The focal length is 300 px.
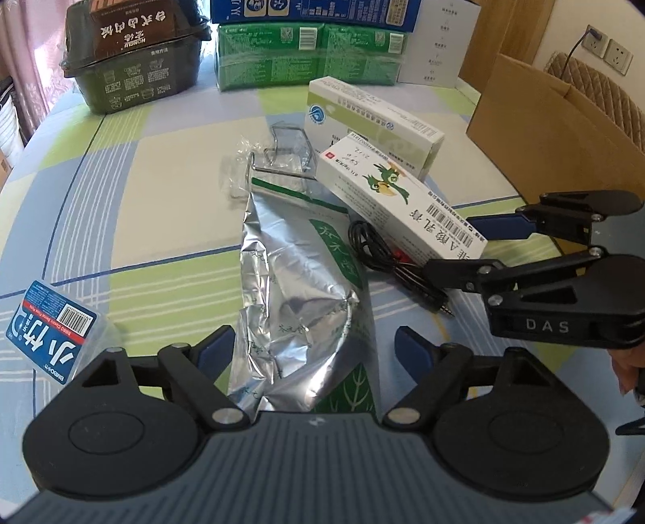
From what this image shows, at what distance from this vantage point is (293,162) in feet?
0.769

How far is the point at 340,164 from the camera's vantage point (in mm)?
191

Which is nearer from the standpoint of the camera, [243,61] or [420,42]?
[243,61]

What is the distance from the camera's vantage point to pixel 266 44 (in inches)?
11.84

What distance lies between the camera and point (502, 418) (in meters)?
0.053

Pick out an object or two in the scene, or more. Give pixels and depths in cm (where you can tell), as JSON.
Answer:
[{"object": "dark food tub", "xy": [137, 53], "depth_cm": 24.5}, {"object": "cardboard box", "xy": [556, 109]}, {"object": "coiled black cable", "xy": [383, 258]}, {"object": "small blue-labelled plastic box", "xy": [53, 331]}, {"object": "silver foil tea bag", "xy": [298, 294]}]

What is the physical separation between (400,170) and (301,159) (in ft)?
0.278

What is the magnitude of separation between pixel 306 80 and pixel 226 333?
1.213 ft

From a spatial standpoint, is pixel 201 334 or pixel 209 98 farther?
pixel 209 98

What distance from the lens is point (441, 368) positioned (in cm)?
7.9

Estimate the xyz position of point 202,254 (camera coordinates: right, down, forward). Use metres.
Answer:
(-0.080, -0.002, 0.201)

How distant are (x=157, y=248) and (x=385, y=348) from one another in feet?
0.567

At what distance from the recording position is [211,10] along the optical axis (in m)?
0.248

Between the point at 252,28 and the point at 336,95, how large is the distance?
18.1 centimetres

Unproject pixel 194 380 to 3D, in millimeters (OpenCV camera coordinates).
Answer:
(-33, 34, 72)

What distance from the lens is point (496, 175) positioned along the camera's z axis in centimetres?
30.6

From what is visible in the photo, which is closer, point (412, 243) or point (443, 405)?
point (443, 405)

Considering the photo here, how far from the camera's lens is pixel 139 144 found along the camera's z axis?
10.48 inches
